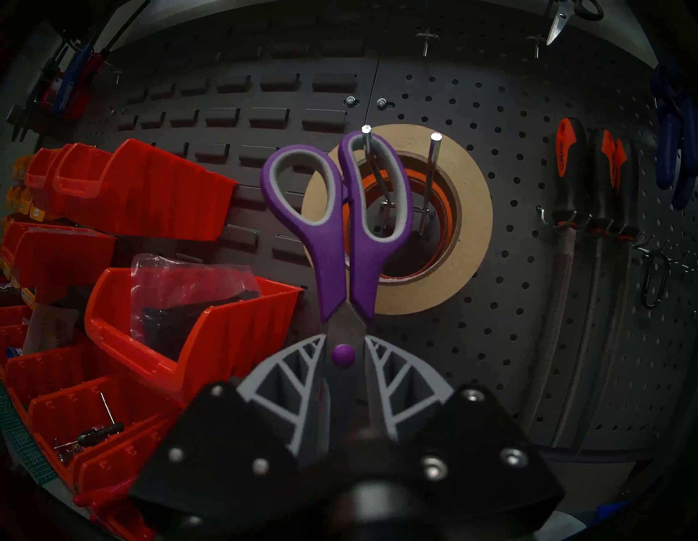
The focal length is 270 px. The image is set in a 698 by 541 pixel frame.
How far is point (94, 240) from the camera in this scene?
0.323 meters

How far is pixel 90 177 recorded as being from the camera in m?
0.210

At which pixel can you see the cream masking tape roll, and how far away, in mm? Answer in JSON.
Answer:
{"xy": [471, 227], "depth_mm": 143}

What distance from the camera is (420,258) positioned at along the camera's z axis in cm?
26.2

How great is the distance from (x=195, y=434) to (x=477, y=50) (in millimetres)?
393

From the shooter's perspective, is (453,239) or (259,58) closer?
(453,239)

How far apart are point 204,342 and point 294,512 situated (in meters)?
0.125

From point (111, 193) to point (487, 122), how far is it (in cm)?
34.0

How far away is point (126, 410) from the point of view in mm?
287

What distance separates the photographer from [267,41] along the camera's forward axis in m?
0.316

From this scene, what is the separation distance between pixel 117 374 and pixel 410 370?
388mm

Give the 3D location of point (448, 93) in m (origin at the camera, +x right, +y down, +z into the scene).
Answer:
(0.112, -0.187, 0.260)

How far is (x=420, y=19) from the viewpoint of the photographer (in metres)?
0.269

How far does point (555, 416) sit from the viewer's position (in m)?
0.218

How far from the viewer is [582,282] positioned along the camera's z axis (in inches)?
8.72

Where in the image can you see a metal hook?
(365,130)

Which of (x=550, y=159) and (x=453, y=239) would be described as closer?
(x=453, y=239)

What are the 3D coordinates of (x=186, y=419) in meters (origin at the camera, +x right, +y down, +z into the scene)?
(-0.041, 0.040, 0.063)

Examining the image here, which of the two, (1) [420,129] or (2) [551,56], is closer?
(1) [420,129]
